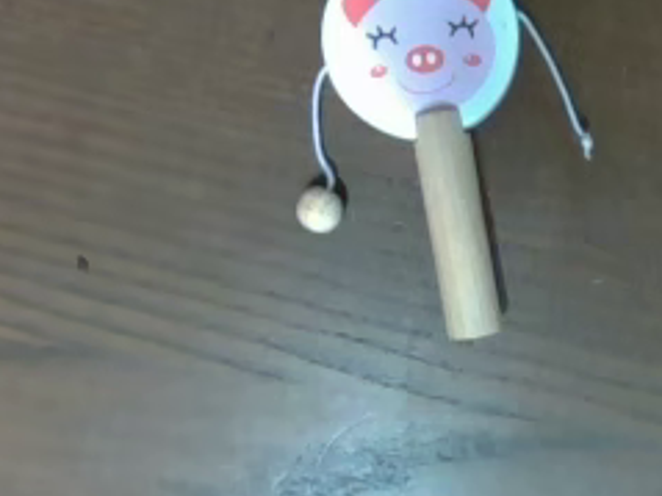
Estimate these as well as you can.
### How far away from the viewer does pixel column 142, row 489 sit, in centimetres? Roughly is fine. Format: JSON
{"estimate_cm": 27}

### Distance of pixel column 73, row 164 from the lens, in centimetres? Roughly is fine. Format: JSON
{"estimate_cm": 26}

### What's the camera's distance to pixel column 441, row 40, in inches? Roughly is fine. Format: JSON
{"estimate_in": 9}

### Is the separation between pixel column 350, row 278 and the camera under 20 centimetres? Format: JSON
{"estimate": false}

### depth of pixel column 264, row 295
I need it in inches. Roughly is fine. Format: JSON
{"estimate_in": 10}

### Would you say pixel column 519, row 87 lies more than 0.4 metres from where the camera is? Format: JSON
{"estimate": false}

